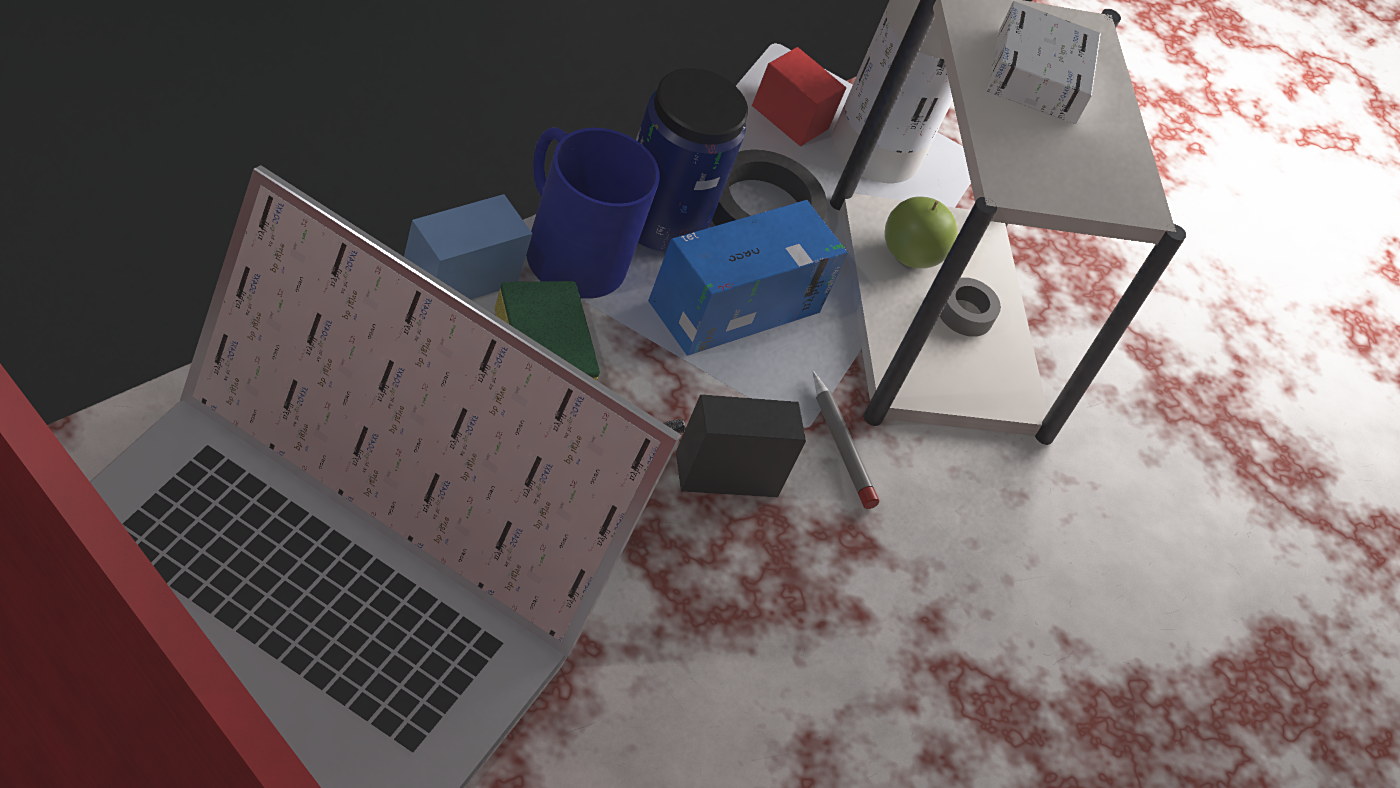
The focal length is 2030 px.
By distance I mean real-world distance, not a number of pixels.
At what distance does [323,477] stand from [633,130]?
1.595m

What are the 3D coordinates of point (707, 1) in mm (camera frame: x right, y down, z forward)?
(12, -623, 3228)

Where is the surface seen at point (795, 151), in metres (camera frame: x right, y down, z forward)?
(0.088, -0.223, 1.870)

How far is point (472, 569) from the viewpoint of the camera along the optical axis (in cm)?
145.3

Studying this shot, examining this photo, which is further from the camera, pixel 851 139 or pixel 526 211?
pixel 526 211

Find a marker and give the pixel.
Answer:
[845,445]

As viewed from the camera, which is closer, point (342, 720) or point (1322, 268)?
point (342, 720)

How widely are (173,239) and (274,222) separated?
1.301m

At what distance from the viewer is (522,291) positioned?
1.630 metres

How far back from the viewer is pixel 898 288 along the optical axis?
5.810 ft

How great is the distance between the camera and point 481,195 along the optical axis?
2.831m

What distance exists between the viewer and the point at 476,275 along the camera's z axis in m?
1.631

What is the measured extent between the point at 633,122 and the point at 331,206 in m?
0.500

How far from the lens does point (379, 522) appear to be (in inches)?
57.95

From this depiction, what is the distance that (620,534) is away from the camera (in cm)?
138.6

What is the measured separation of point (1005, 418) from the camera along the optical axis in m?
1.707

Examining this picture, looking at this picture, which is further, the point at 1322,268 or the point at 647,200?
the point at 1322,268

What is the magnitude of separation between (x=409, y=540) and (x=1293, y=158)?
3.494 ft
